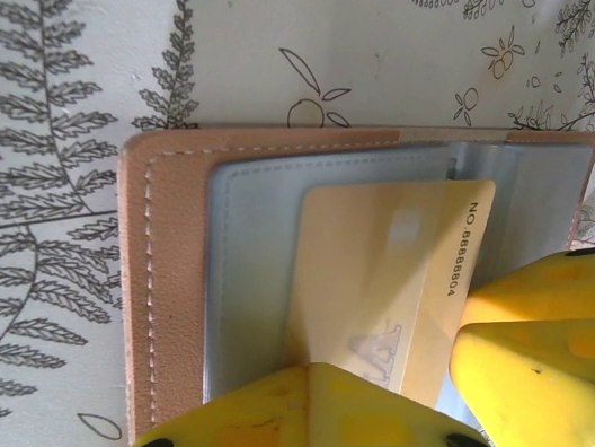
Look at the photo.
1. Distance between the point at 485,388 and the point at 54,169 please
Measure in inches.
3.8 in
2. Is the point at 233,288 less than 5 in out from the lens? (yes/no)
yes
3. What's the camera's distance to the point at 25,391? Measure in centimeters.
7.0 cm
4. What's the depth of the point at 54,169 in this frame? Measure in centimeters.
6.3 cm
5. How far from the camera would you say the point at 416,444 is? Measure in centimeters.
6.1 cm
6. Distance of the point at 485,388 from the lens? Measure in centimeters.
9.8 cm
